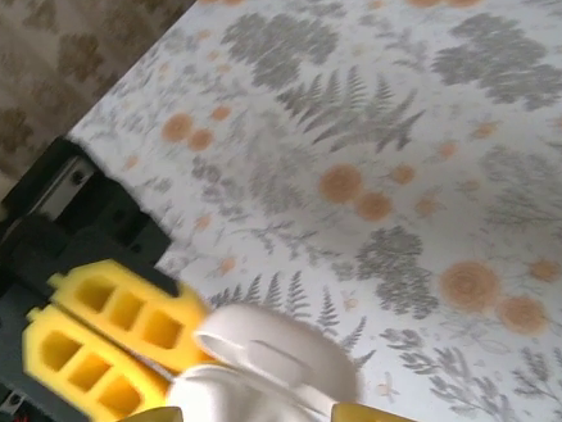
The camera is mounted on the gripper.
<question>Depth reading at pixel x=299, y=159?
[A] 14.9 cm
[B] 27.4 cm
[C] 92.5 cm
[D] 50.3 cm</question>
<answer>[D]</answer>
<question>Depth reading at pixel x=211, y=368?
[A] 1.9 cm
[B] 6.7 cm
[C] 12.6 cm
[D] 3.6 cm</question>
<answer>[C]</answer>
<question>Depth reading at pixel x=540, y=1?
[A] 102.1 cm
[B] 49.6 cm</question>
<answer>[B]</answer>
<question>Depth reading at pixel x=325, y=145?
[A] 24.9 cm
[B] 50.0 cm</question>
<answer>[B]</answer>
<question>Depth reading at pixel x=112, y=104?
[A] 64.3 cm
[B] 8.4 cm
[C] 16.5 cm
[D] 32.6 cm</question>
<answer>[A]</answer>
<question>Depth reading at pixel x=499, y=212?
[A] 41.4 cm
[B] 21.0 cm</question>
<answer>[A]</answer>
